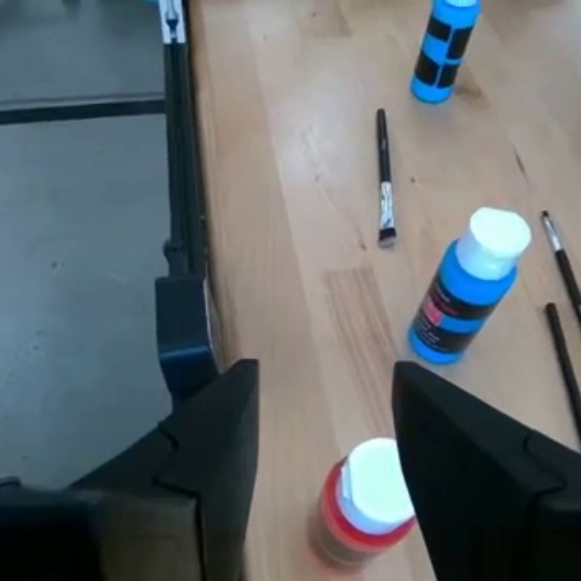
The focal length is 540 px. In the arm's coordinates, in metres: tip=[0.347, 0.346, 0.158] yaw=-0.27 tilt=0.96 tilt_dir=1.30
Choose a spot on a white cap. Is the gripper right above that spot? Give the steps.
White cap: at (494, 241)
Where the gripper would land: (305, 539)
Gap right in the image ≈ 0.080 m
Gap up in the image ≈ 0.101 m
Image right, in the arm's axes = (cos(yaw), sin(yaw)) = (cos(-0.27), sin(-0.27)) = (0.964, -0.267)
Image up, in the arm's axes = (-sin(yaw), cos(yaw)) = (0.267, 0.964)
Move = gap right × image right + gap up × image up = 0.080 × (0.964, -0.267) + 0.101 × (0.267, 0.964) = (0.104, 0.076) m
Target = tip + move = (0.347, 0.346) + (0.104, 0.076) = (0.451, 0.422) m
Distance to move = √(0.104² + 0.076²) = 0.129 m
Lined up (within 0.02 m)? 0.129 ≥ 0.02, so no
